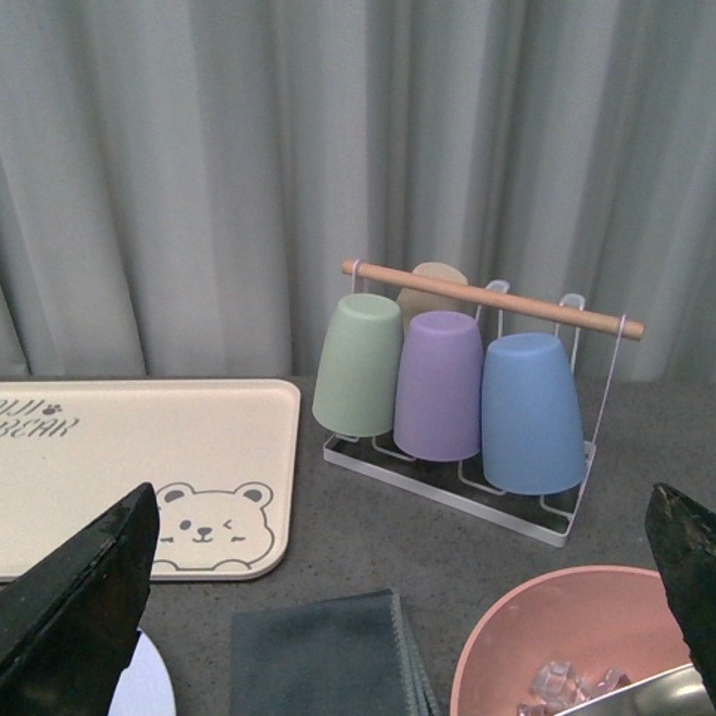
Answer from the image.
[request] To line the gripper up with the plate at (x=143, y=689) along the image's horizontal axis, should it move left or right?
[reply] left
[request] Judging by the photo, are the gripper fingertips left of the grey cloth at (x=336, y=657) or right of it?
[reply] right
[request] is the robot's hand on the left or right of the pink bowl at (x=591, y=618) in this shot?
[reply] left
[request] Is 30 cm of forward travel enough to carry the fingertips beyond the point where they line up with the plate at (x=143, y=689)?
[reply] yes
